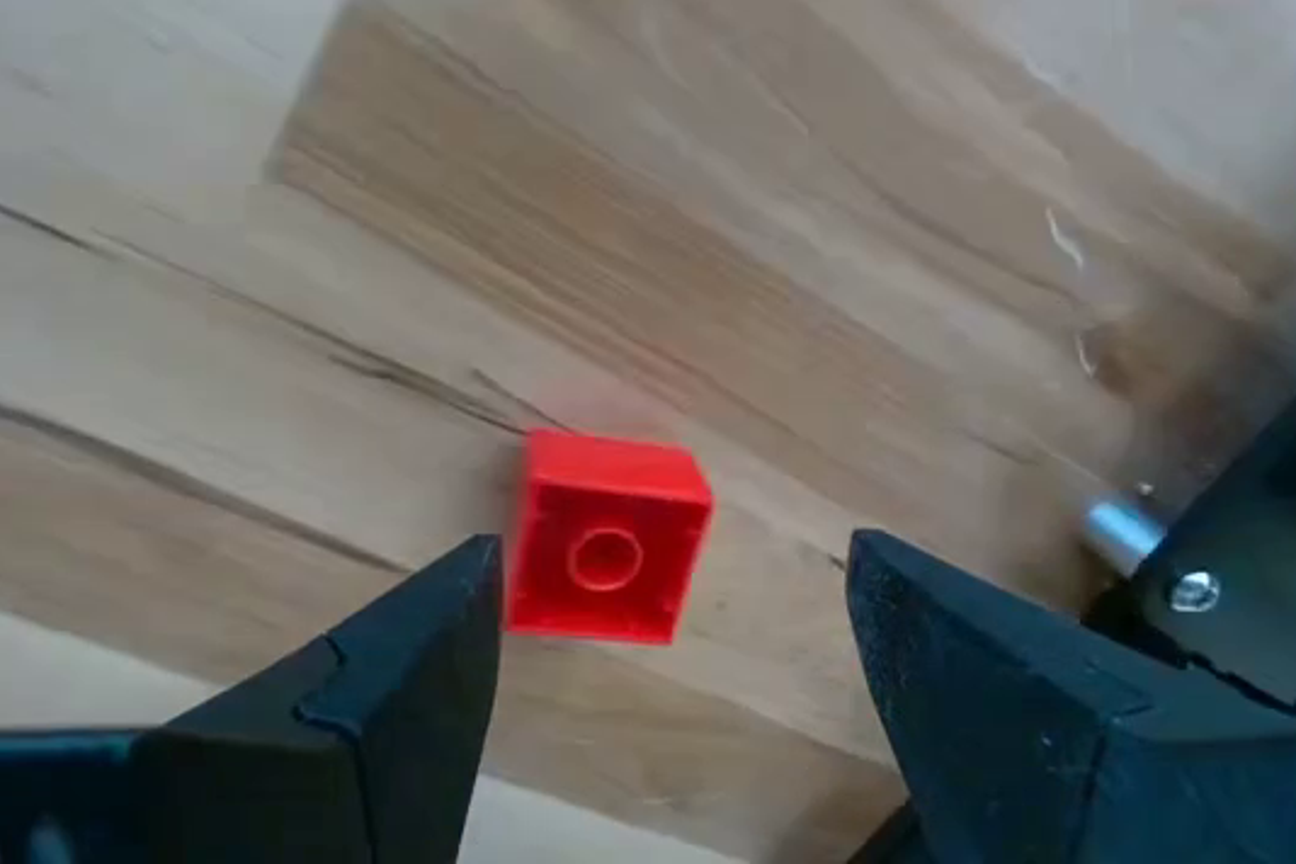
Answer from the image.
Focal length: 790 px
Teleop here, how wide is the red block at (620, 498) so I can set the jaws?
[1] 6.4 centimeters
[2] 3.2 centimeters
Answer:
[2] 3.2 centimeters
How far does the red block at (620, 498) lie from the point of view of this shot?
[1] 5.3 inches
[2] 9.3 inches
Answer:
[1] 5.3 inches
